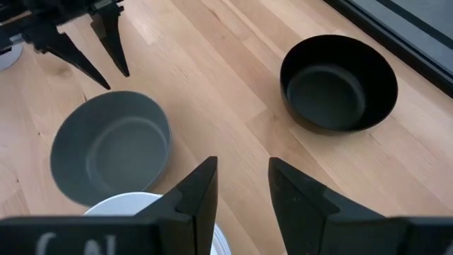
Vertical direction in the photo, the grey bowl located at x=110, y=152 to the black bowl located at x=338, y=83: up.
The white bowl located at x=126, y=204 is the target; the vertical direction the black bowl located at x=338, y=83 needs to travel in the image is down.
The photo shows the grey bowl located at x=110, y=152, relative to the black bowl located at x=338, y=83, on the left.
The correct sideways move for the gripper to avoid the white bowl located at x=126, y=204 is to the right.
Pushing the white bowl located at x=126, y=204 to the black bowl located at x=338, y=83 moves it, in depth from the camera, farther
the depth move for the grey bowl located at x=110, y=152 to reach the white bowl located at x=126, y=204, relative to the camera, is closer
